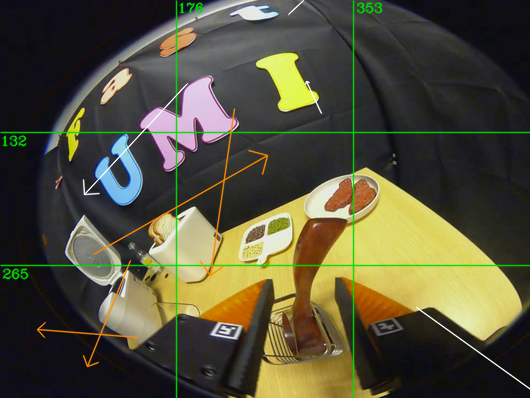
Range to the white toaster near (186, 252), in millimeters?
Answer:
418
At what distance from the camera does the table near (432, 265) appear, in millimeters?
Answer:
146
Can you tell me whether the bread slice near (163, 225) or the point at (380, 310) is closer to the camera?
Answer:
point at (380, 310)
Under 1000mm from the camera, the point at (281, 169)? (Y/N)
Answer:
Y.
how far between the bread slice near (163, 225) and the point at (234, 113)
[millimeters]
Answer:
467
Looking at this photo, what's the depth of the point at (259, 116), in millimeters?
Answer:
563
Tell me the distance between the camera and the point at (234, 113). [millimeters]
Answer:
556
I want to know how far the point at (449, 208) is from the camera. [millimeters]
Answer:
416
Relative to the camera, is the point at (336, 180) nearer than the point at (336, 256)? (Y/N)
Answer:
N.
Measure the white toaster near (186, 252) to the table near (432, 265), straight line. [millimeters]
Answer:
521
